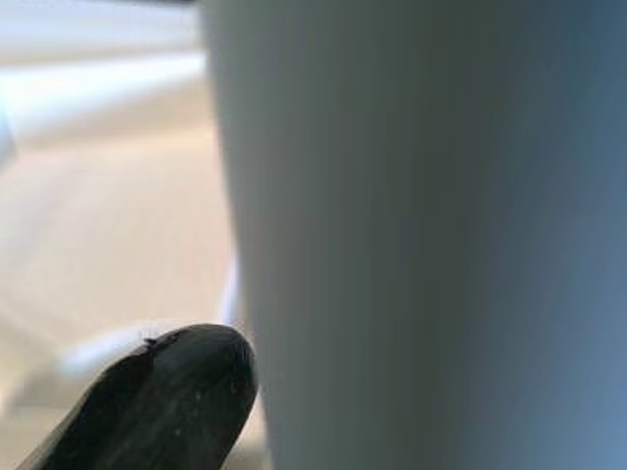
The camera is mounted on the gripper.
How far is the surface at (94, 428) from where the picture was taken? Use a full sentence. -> From the lens, the surface at (94, 428) is about 6.7 centimeters away.
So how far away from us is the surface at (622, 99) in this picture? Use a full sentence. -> In this image, the depth of the surface at (622, 99) is roughly 3.3 centimeters.
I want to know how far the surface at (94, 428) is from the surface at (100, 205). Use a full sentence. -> The segment joining the surface at (94, 428) and the surface at (100, 205) has a length of 17.9 centimeters.
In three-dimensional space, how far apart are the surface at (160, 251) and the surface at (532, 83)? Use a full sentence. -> From the surface at (160, 251) to the surface at (532, 83) it is 19.2 centimeters.
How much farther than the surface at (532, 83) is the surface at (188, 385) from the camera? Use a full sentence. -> The additional distance from the camera to the surface at (188, 385), beyond the surface at (532, 83), is 4.2 centimeters.
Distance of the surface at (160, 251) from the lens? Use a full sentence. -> The distance from the camera to the surface at (160, 251) is 21.5 centimeters.
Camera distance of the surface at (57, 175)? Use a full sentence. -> Seen from the camera, the surface at (57, 175) lies at a depth of 25.3 centimeters.
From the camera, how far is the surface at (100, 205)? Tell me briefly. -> The surface at (100, 205) is at a depth of 23.6 centimeters.
